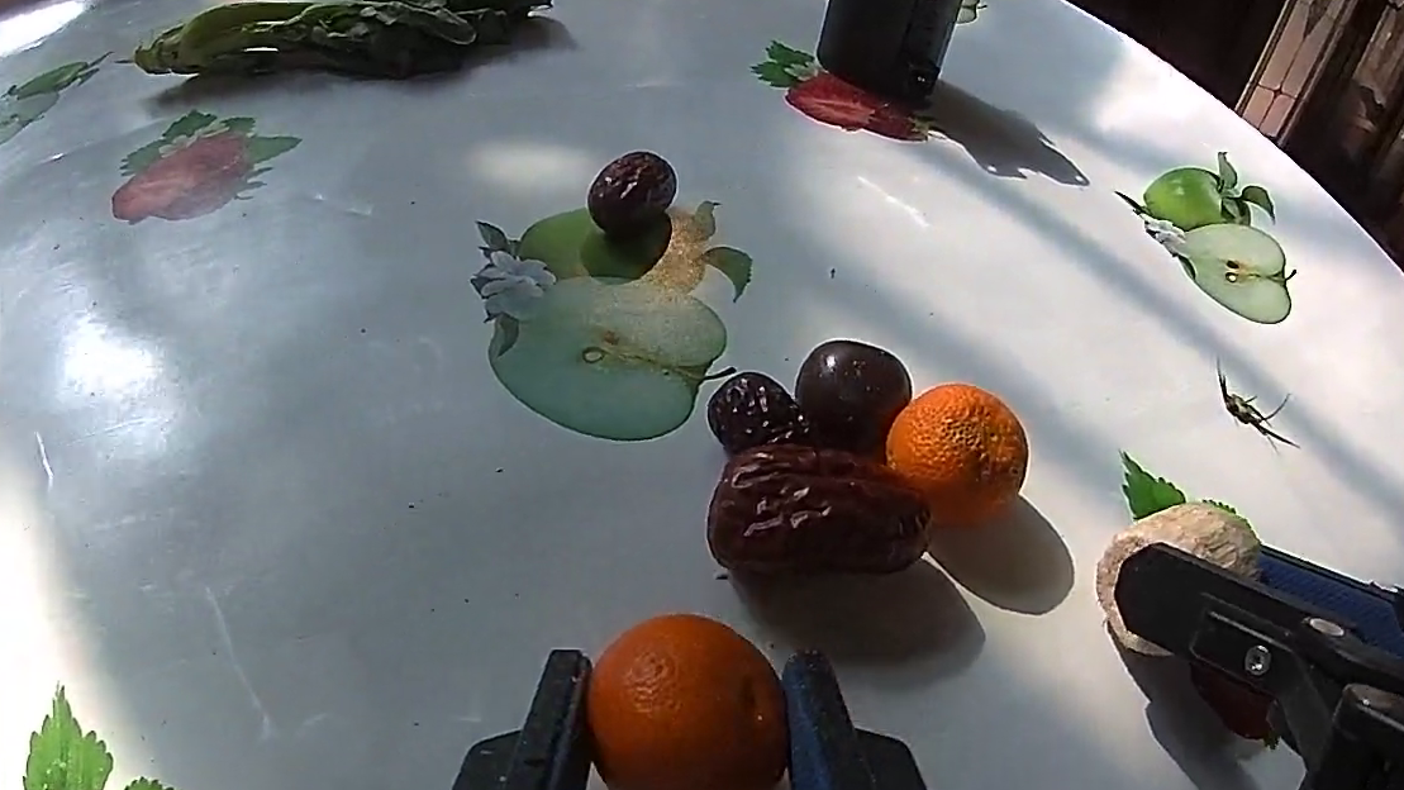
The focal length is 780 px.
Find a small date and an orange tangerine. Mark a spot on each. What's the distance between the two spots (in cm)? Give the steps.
Small date: at (753, 413), depth ≈ 16.2 cm
Orange tangerine: at (688, 719), depth ≈ 10.5 cm
Difference in the image plane ≈ 4.9 cm
Depth difference = 16.2 − 10.5 = 5.7 cm
Total distance = √(difference in the image plane² + depth difference²) = √(4.9² + 5.7²) = 7.5 cm
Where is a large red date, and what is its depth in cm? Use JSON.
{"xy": [814, 510], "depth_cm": 13.8}
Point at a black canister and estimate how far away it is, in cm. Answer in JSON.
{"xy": [890, 10], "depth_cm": 27.2}
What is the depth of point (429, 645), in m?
0.14
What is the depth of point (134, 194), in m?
0.21
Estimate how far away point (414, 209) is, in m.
0.21
